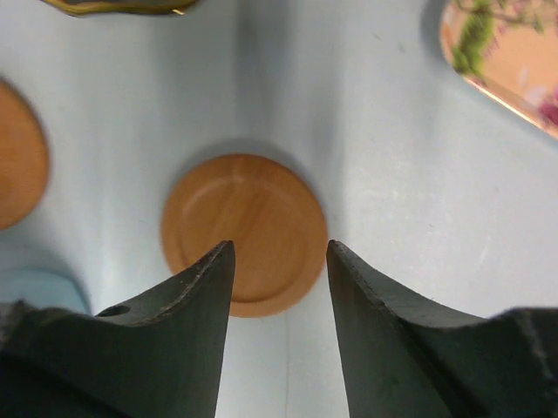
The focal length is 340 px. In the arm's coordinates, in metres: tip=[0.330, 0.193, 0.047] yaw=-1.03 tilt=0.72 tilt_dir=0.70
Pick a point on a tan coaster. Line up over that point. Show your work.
Tan coaster: at (245, 199)
Spot straight below the gripper: (287, 234)
Error right in the picture ≈ -0.022 m
Error up in the picture ≈ 0.018 m
Picture right, in the arm's axes = (cos(yaw), sin(yaw)) = (cos(-1.03), sin(-1.03)) = (0.515, -0.857)
Picture up, in the arm's axes = (-sin(yaw), cos(yaw)) = (0.857, 0.515)
Move = error right × picture right + error up × picture up = -0.022 × (0.515, -0.857) + 0.018 × (0.857, 0.515) = (0.004, 0.028) m
Target = tip + move = (0.330, 0.193) + (0.004, 0.028) = (0.334, 0.221) m
Length of the move = √(0.004² + 0.028²) = 0.028 m
Already lined up (within 0.02 m)? 0.028 ≥ 0.02, so no
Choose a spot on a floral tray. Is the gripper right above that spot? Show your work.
Floral tray: at (499, 43)
Spot straight below the gripper: (287, 234)
Error right in the picture ≈ 0.092 m
Error up in the picture ≈ 0.088 m
Picture right, in the arm's axes = (cos(yaw), sin(yaw)) = (cos(-1.03), sin(-1.03)) = (0.515, -0.857)
Picture up, in the arm's axes = (-sin(yaw), cos(yaw)) = (0.857, 0.515)
Move = error right × picture right + error up × picture up = 0.092 × (0.515, -0.857) + 0.088 × (0.857, 0.515) = (0.123, -0.034) m
Target = tip + move = (0.330, 0.193) + (0.123, -0.034) = (0.453, 0.159) m
Length of the move = √(0.123² + (-0.034)²) = 0.128 m
Lined up (within 0.02 m)? 0.128 ≥ 0.02, so no
